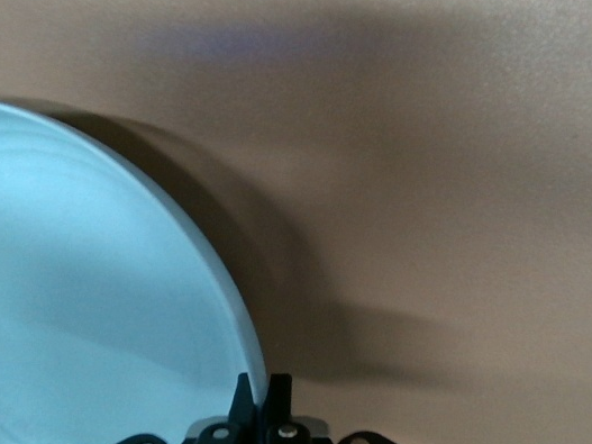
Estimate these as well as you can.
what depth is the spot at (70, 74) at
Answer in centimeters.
Around 15.1 centimeters.
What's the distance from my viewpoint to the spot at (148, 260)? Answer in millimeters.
Around 166 millimeters.
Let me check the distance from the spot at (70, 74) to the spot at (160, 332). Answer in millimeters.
Around 102 millimeters.
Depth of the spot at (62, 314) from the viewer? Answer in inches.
Around 7.4 inches.
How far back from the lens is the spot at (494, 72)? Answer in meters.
Around 0.122 meters.
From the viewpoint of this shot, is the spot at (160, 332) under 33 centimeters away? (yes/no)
Yes.
